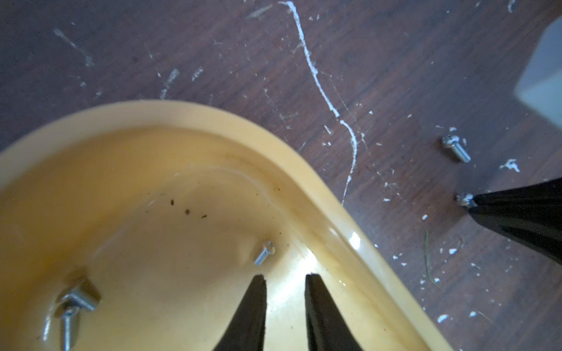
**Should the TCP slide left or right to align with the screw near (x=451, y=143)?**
Right

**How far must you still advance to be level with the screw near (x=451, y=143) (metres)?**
Roughly 0.060m

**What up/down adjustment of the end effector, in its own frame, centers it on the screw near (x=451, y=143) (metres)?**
Up by 0.047m

